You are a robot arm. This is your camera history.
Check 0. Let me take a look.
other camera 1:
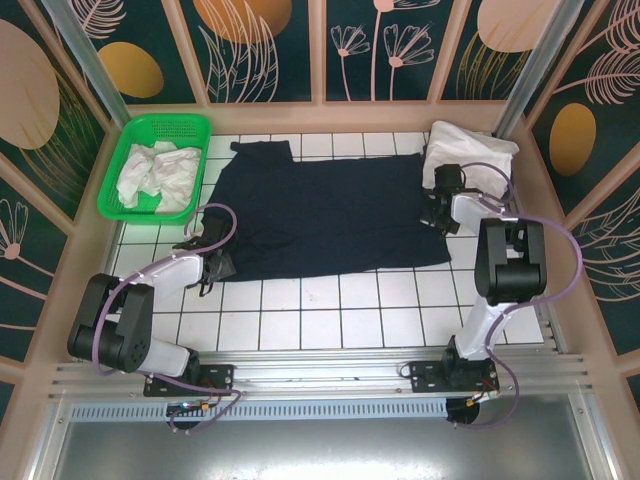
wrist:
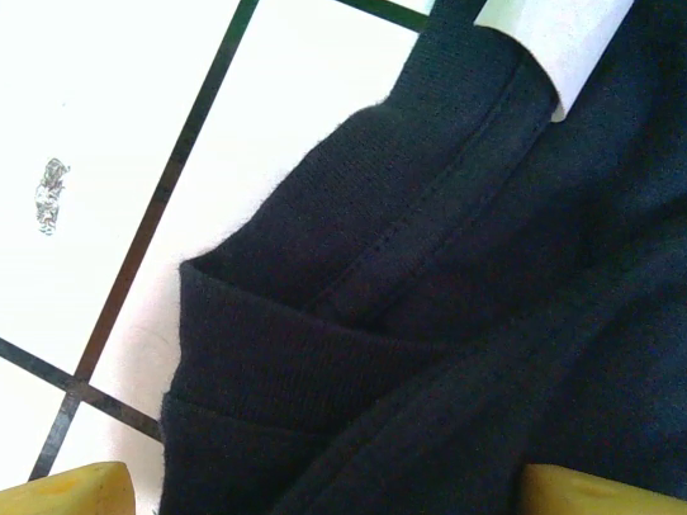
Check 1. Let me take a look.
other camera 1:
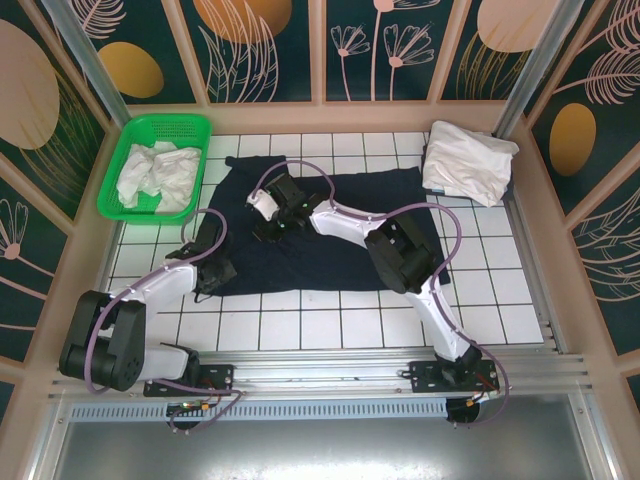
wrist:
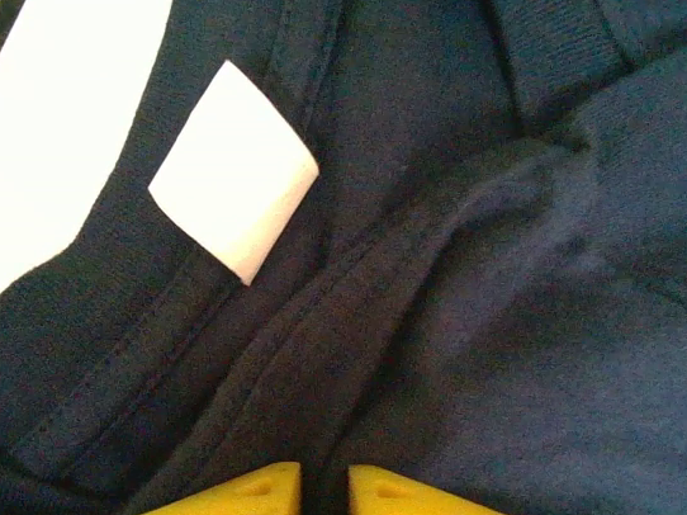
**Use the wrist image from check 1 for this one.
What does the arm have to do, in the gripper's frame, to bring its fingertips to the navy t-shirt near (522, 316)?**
right: 0.039 m, up: 0.027 m, forward: 0.018 m

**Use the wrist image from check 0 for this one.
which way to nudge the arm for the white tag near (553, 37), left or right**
right

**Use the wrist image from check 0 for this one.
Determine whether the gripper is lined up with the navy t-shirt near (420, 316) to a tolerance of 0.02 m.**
no

